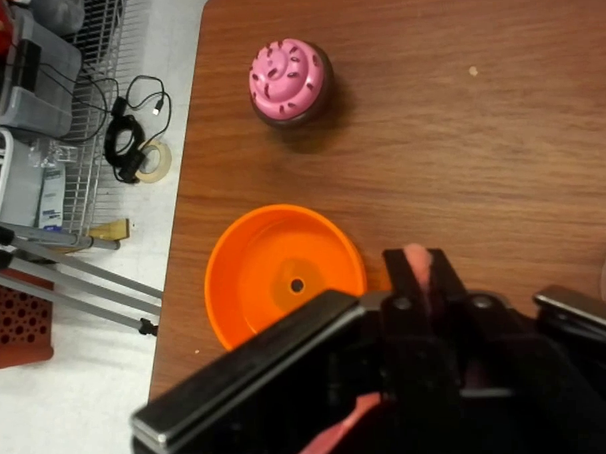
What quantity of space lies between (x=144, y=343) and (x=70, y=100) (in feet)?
2.130

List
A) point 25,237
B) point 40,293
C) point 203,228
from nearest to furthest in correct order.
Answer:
point 203,228 → point 40,293 → point 25,237

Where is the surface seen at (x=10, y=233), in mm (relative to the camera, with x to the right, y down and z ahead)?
(-534, 12, 930)

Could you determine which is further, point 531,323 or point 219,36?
point 219,36

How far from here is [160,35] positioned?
1397 mm

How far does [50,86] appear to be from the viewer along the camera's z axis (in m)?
1.231

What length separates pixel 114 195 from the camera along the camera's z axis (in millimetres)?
1380

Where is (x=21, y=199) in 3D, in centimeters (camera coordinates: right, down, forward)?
(-68.5, -6.7, 123.8)

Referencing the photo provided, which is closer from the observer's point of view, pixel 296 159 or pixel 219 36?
pixel 296 159

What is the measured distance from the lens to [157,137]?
1.339m

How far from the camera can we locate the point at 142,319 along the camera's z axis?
47.03 inches

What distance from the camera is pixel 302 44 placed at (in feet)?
0.871

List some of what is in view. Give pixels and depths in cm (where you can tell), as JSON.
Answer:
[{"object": "orange pan", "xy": [269, 258], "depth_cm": 28.1}, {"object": "pink strip", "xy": [332, 435]}]

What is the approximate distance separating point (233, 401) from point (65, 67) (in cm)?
138.6

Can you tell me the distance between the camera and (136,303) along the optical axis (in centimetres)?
109.7

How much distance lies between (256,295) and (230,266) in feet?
0.072

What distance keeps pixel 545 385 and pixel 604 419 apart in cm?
1.3

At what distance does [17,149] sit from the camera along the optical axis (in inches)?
47.67
